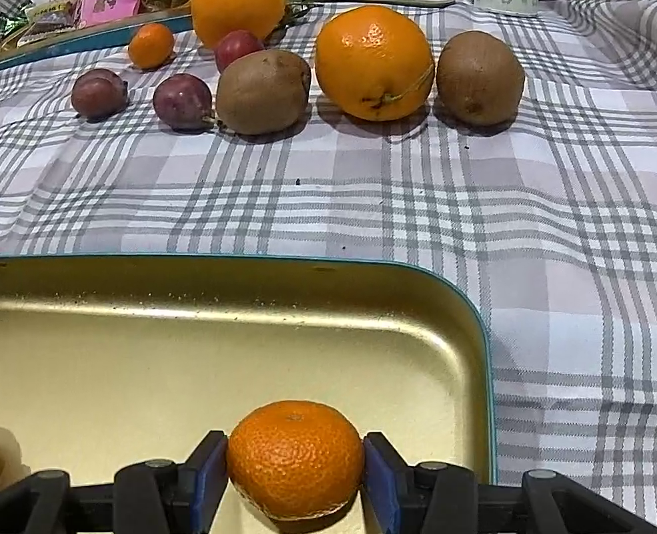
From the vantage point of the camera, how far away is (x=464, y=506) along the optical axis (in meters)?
0.076

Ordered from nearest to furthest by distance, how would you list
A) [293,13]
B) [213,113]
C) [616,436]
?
[616,436] → [213,113] → [293,13]

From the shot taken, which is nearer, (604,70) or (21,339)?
(21,339)

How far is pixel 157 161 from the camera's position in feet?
0.920

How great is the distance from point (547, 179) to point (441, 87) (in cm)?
7.8

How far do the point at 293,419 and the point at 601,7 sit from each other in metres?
0.416

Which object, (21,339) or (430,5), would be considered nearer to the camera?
(21,339)

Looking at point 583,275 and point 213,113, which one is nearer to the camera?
point 583,275

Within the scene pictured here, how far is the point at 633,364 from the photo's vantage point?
0.182 meters

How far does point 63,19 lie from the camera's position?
1.340ft

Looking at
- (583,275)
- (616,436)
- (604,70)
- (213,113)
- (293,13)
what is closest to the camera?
(616,436)

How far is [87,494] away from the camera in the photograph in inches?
3.24

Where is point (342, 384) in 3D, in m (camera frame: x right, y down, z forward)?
(0.006, 0.047, 0.197)

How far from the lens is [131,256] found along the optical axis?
213 millimetres

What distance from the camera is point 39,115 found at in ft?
1.146

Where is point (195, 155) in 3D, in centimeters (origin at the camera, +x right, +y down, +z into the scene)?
(-7.7, -6.6, 28.0)

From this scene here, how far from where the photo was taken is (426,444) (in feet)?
0.581

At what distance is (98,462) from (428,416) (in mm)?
137

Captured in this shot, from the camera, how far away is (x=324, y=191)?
0.817ft

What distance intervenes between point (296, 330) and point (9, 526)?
0.156 meters

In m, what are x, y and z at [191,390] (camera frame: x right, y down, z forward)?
(-0.057, 0.051, 0.199)

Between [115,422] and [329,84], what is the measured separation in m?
0.205

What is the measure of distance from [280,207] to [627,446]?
19.4 centimetres
